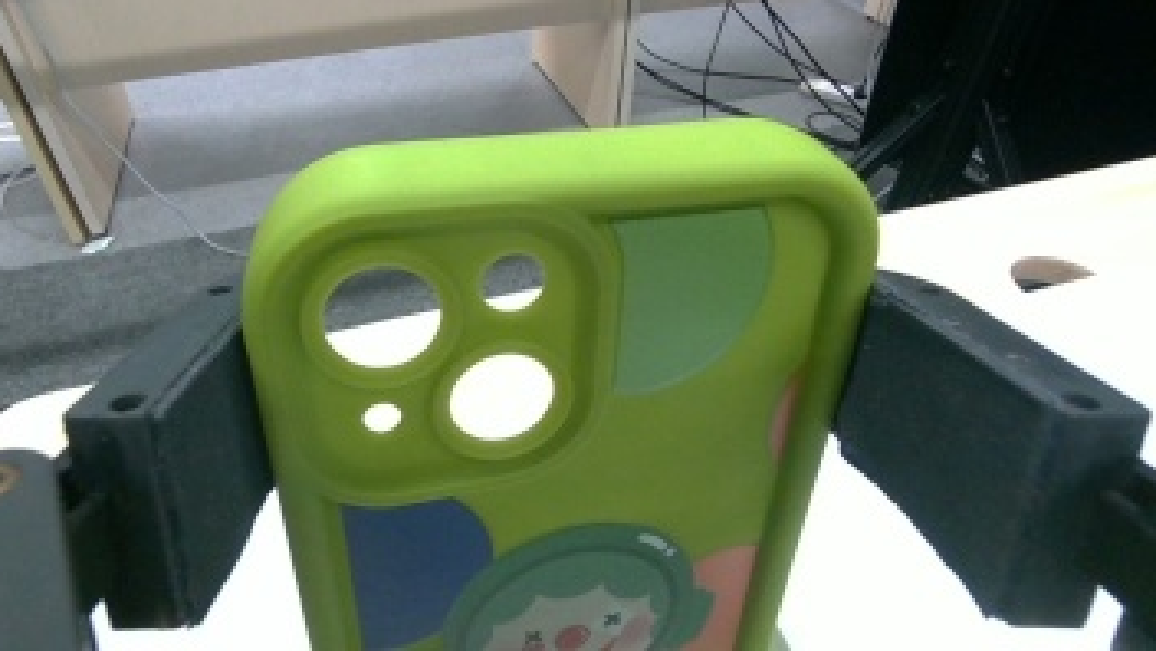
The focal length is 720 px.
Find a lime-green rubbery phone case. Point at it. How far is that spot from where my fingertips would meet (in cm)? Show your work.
Where the fingertips would meet: pixel (567, 304), depth ≈ 11.4 cm
Lime-green rubbery phone case: pixel (546, 468), depth ≈ 9.2 cm
Ahead = object depth - fingertip depth = 9.2 - 11.4 = -2.2 cm
Right of the fingertips ≈ -0.4 cm
Down from the fingertips ≈ 2.0 cm
Straight-line distance = sqrt(ahead^2 + right^2 + down^2) = sqrt((-2.2)^2 + (-0.4)^2 + 2.0^2) = 3.0 cm
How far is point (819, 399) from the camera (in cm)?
9.4
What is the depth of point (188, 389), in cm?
7.1
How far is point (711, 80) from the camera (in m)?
2.004
